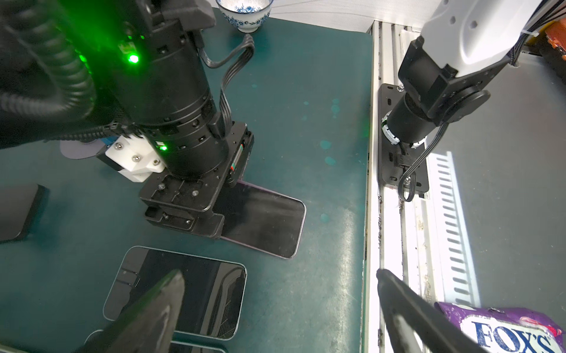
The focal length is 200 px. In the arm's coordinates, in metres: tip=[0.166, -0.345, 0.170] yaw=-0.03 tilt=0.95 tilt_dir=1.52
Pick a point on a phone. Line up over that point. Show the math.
Phone: at (264, 216)
Where the gripper would land: (273, 282)
Gap right in the image ≈ -0.013 m
Gap up in the image ≈ 0.076 m
Image right, in the arm's axes = (cos(yaw), sin(yaw)) = (cos(-0.03), sin(-0.03)) = (1.000, -0.030)
Image up, in the arm's axes = (-sin(yaw), cos(yaw)) = (0.030, 1.000)
Move = gap right · image right + gap up · image up = -0.013 · (1.000, -0.030) + 0.076 · (0.030, 1.000) = (-0.011, 0.076) m
Target = tip + move = (0.166, -0.345) + (-0.011, 0.076) = (0.155, -0.269) m
Length of the move = √((-0.011)² + 0.076²) = 0.077 m
Lined up before the move (within 0.02 m)? 0.077 ≥ 0.02, so no
